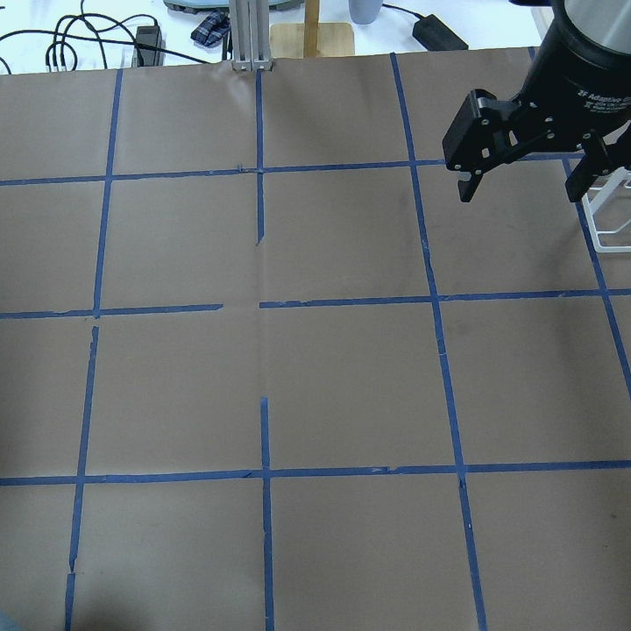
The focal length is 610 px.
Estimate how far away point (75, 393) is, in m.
0.841
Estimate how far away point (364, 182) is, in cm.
95.7
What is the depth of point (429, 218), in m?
0.934
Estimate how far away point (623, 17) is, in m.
0.335
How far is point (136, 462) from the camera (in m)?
0.799
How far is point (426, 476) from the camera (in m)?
0.770
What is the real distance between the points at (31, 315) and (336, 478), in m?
0.493
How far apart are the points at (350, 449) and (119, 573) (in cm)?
32.4
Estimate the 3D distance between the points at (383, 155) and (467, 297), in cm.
27.2
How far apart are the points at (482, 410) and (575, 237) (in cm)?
31.1
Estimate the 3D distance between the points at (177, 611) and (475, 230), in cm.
66.3
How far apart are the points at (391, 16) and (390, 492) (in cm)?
93.9
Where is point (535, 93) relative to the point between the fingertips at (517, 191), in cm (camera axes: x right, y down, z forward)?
-3.8, -4.3, -11.3
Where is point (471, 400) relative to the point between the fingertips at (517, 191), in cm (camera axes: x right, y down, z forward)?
6.6, 21.8, 28.7
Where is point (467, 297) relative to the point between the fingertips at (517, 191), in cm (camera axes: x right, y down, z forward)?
8.2, 8.1, 34.9
